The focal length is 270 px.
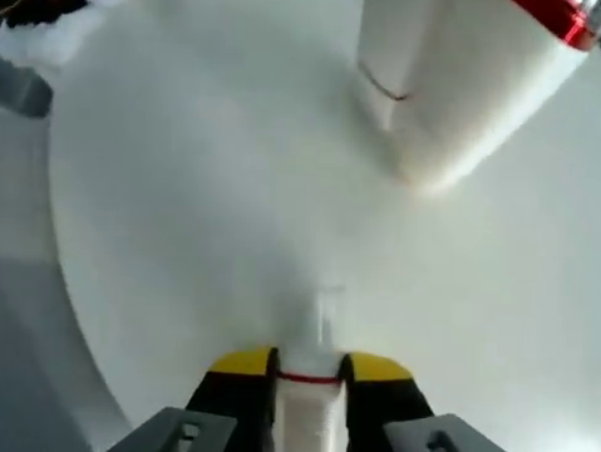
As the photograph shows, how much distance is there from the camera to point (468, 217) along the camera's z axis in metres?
0.137

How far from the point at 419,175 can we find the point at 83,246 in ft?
0.744

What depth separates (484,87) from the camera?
0.059 m

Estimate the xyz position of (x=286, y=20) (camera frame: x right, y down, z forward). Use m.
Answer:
(-0.015, -0.187, 0.189)

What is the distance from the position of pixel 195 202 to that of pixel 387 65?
12.8cm

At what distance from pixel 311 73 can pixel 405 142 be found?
9.0 cm

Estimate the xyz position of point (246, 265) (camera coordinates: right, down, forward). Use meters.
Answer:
(-0.028, 0.021, 0.137)

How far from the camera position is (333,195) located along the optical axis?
0.144 meters

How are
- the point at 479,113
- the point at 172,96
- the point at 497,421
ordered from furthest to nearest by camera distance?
the point at 172,96 → the point at 497,421 → the point at 479,113

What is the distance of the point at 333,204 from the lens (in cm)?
14.3

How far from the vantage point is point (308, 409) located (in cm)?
9.7

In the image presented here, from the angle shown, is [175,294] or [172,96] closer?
[175,294]

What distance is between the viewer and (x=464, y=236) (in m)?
0.134

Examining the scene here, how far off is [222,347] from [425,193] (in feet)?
0.466

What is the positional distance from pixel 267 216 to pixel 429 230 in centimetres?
9.0

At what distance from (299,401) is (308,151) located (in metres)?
0.132

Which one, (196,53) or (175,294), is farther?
(196,53)

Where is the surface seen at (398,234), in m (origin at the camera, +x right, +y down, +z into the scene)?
(0.053, 0.004, 0.137)

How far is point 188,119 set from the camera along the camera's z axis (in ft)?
0.538

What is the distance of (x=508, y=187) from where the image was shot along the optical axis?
140 mm

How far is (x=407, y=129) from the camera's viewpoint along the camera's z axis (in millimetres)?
121

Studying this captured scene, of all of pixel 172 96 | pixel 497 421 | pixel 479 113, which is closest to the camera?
pixel 479 113

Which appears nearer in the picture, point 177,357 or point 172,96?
point 177,357
